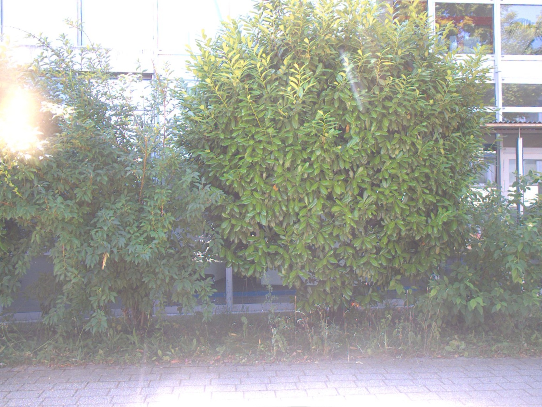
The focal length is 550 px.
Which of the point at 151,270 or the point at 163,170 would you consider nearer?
the point at 151,270

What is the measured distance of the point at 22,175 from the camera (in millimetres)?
4321

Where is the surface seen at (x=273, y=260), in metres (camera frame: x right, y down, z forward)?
(0.03, 0.54, 5.40)

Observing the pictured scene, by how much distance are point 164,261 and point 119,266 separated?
1.63 ft

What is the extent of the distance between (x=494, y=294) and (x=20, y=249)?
15.3 feet

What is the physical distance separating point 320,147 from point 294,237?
946 mm

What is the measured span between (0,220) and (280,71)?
2989 millimetres

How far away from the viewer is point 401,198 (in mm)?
5159

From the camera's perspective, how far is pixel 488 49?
5345 millimetres

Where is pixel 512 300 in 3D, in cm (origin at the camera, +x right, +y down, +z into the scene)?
(266, 101, 590)

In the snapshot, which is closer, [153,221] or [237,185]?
[153,221]

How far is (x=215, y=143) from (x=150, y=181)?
2.57 ft

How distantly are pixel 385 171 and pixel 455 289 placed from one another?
4.43 ft

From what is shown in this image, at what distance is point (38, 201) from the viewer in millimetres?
4468

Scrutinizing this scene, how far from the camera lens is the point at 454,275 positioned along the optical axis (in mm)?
5865

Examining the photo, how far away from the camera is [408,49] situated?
206 inches

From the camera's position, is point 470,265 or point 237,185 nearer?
point 237,185

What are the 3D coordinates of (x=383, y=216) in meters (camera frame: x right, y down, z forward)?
(1.11, 0.12, 5.35)

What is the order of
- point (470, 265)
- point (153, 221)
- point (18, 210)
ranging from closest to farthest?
point (18, 210) < point (153, 221) < point (470, 265)

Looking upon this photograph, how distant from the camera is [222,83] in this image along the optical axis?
213 inches

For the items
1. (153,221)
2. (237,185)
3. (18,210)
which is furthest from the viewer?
(237,185)

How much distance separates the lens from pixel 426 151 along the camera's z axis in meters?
5.15

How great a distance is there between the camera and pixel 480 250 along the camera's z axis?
19.6 feet
